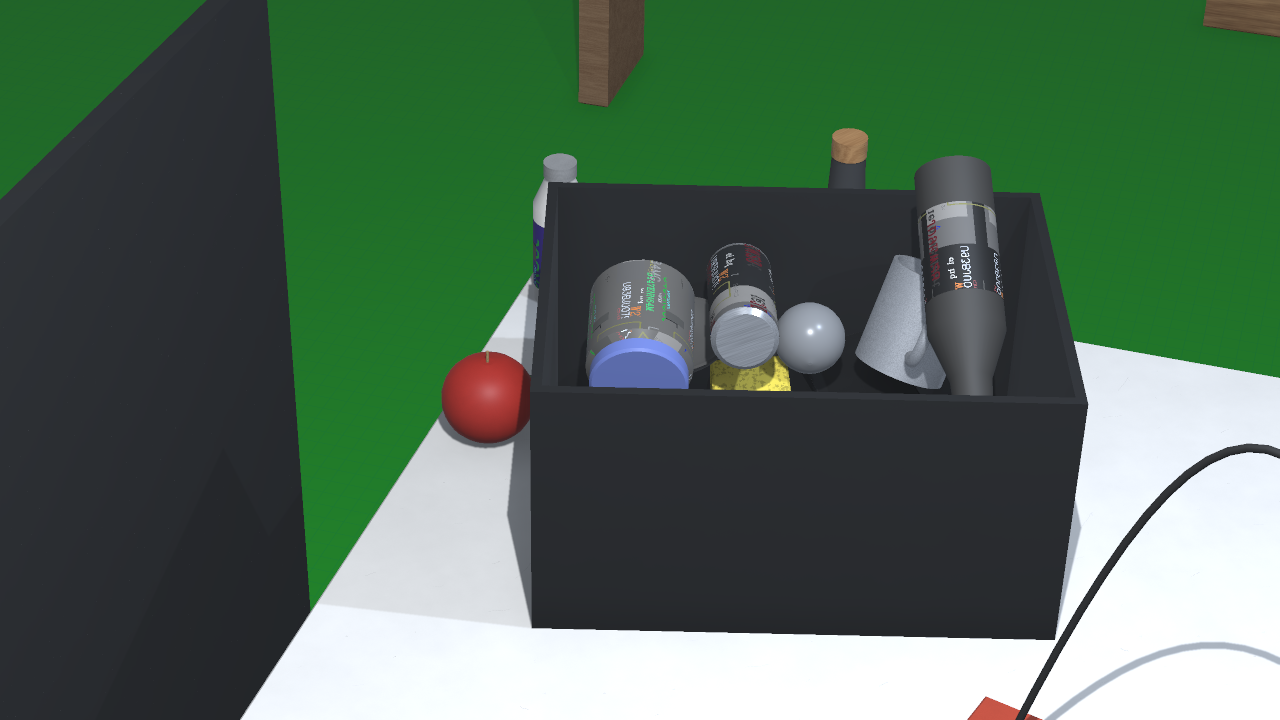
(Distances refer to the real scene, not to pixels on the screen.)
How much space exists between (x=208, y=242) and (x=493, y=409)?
0.395 m

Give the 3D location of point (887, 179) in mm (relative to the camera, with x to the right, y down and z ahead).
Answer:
(425, -310, 4369)

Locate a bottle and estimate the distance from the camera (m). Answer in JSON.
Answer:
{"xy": [961, 270], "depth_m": 1.921}

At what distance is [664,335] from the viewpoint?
6.343 feet

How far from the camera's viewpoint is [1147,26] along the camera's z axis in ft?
15.991

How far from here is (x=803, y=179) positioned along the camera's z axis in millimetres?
4364

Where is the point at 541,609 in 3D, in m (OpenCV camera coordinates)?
(-0.075, 0.190, 1.933)

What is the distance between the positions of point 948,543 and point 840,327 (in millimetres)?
214

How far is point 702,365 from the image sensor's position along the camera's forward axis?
2015 millimetres

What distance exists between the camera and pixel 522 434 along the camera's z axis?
7.065ft

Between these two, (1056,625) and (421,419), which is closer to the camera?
(1056,625)

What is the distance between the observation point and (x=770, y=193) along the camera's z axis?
2.063m

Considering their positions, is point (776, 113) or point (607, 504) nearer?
point (607, 504)

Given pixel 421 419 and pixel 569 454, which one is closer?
pixel 569 454

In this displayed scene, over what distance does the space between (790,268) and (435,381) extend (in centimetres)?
179.2

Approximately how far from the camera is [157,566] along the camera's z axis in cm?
235.8

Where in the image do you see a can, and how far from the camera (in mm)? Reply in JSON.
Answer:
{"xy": [742, 306], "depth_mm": 1951}

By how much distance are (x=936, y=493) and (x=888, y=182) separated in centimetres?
253.5

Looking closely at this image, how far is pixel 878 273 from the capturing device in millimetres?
2104
